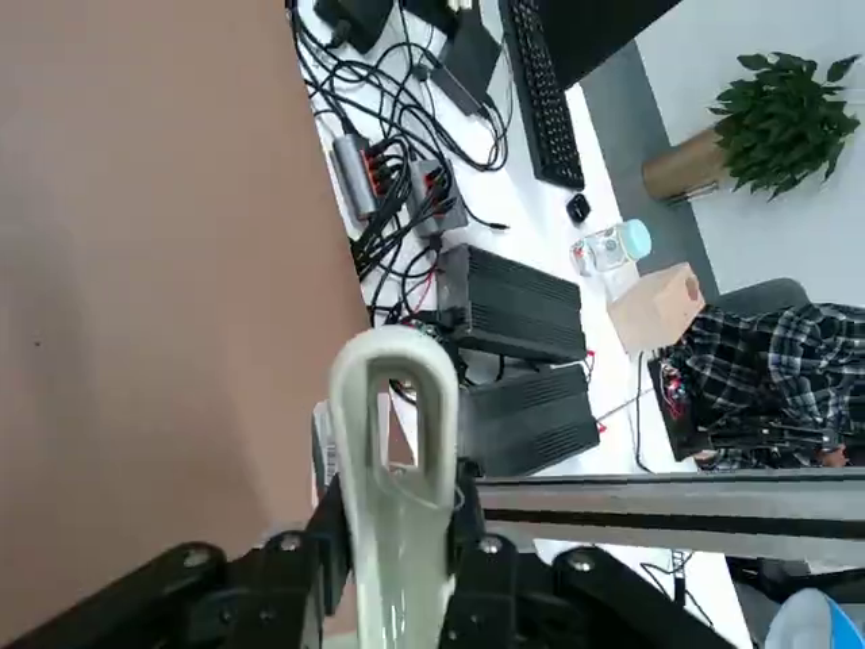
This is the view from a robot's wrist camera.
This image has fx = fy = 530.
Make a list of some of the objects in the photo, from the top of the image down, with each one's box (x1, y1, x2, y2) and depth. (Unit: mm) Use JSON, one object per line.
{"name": "black keyboard", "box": [500, 0, 584, 191], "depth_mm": 911}
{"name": "black power adapter", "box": [430, 7, 501, 116], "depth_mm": 785}
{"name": "green potted plant", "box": [643, 53, 860, 200], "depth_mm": 2455}
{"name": "clear plastic jar", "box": [572, 219, 651, 277], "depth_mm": 833}
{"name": "black power supply box", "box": [437, 245, 587, 364], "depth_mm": 643}
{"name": "wooden box", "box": [608, 262, 706, 354], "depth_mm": 884}
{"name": "grey chair", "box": [712, 279, 811, 316], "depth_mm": 1539}
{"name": "black power supply box", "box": [458, 364, 600, 477], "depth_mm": 630}

